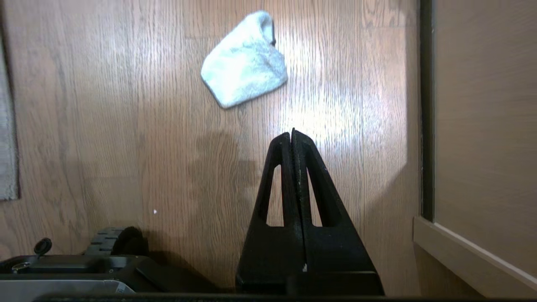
the cloth at (245,62) depth: 0.531 m
the cloth at (245,62) est. width: 0.164 m
range the wheel at (113,240) to the cloth at (245,62): 0.419 m
